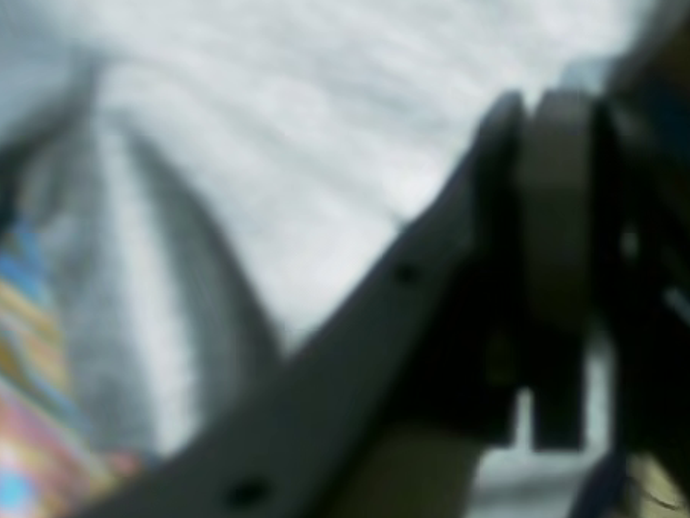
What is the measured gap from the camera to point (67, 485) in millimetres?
272

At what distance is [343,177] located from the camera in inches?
6.87

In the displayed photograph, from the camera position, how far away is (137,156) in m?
0.203

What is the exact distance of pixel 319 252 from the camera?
0.601ft
